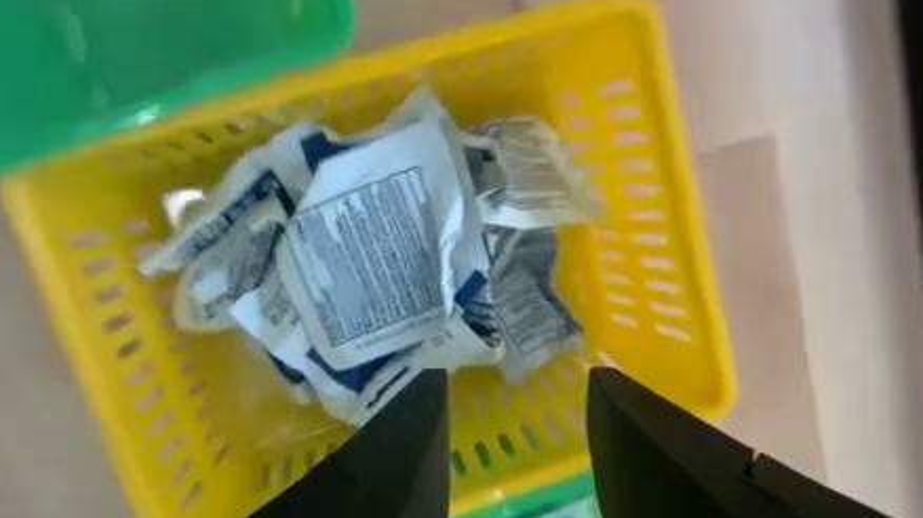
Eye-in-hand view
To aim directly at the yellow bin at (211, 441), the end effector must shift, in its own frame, down.
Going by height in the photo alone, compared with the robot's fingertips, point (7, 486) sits lower.
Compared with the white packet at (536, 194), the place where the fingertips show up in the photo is lower.
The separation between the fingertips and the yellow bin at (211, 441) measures 12.6 cm.
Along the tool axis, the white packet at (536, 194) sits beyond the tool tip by 10.0 cm.
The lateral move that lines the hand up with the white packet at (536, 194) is 0.9 cm right.
